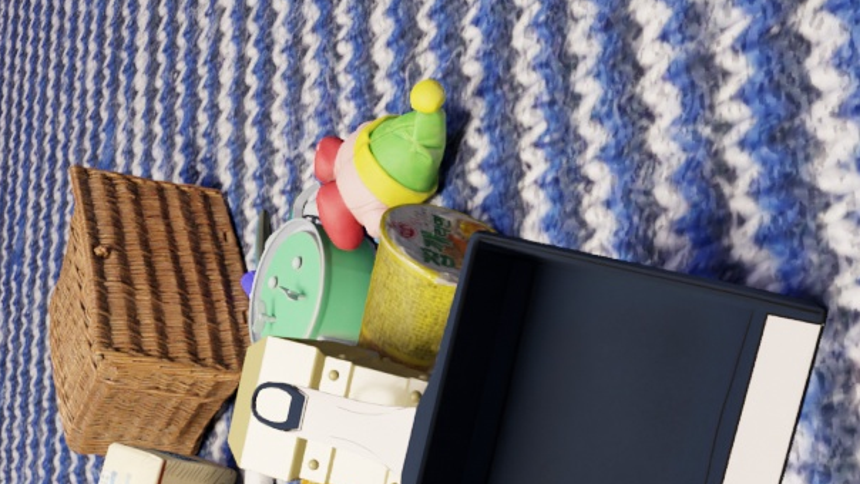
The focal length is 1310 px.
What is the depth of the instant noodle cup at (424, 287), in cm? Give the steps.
Edges: (444, 207), (381, 354)
True size ~ 11.0 cm
Apparent size = sqrt((444 - 381)**2 + (354 - 207)**2) = 160 px
Depth = focal length * true size / apparent size = 1310 * 11.0 / 160 = 90.1 cm
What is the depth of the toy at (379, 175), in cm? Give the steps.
Edges: (316, 205), (446, 127)
True size ~ 11.2 cm
Apparent size = sqrt((446 - 316)**2 + (205 - 127)**2) = 152 px
Depth = focal length * true size / apparent size = 1310 * 11.2 / 152 = 96.5 cm
